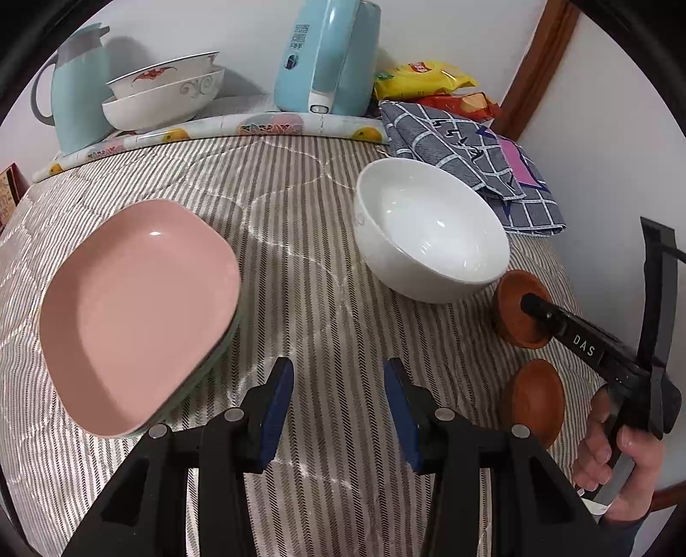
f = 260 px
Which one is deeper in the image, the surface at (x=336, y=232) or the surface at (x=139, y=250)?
The surface at (x=336, y=232)
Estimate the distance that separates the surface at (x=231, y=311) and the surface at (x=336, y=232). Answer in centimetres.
12.1 cm
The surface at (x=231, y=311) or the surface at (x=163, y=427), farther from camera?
The surface at (x=231, y=311)
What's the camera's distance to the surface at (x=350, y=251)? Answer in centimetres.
20.4 cm
